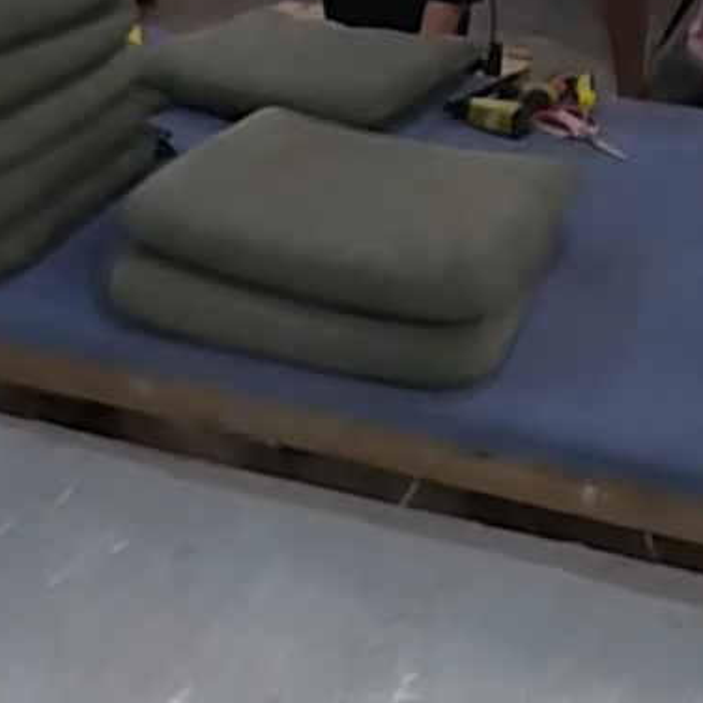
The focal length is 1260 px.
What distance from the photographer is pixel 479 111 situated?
189.3 centimetres

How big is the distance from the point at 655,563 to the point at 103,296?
67.5 centimetres

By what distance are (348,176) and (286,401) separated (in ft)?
0.835

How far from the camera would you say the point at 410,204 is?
1.327 meters

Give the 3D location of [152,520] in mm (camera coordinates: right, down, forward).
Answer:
(-210, 178, 1331)

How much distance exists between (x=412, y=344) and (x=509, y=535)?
0.230 meters

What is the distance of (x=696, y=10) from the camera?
7.417ft

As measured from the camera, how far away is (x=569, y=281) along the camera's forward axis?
1.437 meters

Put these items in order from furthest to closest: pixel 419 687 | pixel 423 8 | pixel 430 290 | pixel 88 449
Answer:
pixel 423 8 > pixel 88 449 > pixel 430 290 > pixel 419 687

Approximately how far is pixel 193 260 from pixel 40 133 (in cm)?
22.9

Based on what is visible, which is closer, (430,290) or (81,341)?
(430,290)

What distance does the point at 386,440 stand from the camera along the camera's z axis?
1.346 metres

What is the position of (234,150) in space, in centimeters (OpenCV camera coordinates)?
(-13.4, -23.1, 144.4)

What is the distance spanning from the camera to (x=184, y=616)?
122.4 centimetres

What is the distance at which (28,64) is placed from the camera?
4.487 feet

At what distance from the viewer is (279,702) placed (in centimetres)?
112.8

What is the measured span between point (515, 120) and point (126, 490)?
866mm

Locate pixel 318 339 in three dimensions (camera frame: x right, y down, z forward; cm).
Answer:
(-3.5, -1.3, 134.3)

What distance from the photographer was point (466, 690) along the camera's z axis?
1.143m

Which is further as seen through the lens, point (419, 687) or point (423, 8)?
point (423, 8)

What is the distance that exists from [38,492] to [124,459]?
10.8cm

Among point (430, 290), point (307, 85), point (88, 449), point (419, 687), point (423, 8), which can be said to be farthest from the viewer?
point (423, 8)

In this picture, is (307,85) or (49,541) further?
(307,85)
